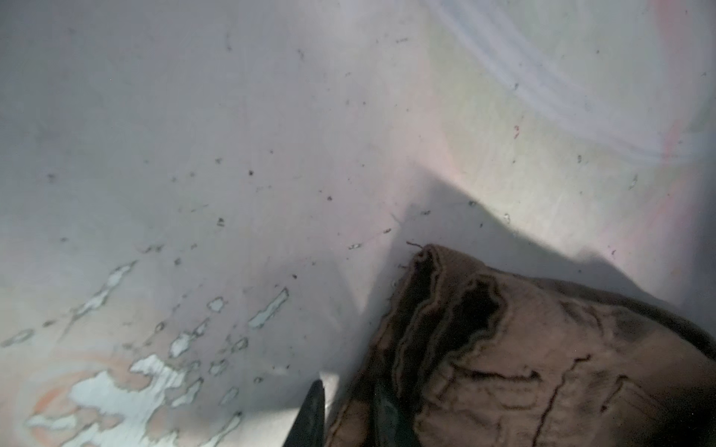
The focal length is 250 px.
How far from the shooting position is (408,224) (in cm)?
9.7

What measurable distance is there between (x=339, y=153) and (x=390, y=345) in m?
0.067

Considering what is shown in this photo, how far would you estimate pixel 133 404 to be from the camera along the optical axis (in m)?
0.078

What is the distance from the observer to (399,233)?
0.316 feet

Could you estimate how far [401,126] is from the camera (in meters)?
0.090

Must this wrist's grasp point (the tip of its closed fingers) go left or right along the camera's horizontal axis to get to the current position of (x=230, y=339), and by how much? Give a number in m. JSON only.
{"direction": "left", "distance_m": 0.039}

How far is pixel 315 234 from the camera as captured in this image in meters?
0.087

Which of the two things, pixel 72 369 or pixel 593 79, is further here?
pixel 593 79

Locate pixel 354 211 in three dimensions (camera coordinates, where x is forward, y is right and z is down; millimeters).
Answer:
(89, 2, -10)

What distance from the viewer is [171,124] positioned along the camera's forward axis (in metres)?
0.069

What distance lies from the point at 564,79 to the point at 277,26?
0.399 feet

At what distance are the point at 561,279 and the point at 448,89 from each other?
113 mm

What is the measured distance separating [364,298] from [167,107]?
8.2 centimetres

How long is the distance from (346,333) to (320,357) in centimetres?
1.3

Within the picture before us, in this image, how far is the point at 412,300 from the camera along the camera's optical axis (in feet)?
0.309

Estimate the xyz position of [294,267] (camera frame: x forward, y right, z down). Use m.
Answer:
(0.086, -0.019, 0.008)

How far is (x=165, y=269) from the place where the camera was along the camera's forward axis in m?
0.075

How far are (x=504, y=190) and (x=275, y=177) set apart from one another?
3.81 inches

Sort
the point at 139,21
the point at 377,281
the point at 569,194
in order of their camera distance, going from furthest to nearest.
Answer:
the point at 569,194
the point at 377,281
the point at 139,21

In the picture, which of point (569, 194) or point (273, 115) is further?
point (569, 194)

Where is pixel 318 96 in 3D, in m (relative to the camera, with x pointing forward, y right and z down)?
(0.079, -0.010, -0.043)

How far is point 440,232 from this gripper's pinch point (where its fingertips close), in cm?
6.7

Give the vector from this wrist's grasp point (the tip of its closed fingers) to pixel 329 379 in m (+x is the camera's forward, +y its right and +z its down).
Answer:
(0.002, -0.007, -0.002)

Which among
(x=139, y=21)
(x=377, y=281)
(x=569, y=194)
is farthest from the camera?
(x=569, y=194)

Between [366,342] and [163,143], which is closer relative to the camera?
[163,143]

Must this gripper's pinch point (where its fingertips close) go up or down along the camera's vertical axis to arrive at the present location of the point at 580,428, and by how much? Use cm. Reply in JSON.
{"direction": "down", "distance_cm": 3.8}

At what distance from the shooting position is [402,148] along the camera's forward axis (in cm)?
9.1
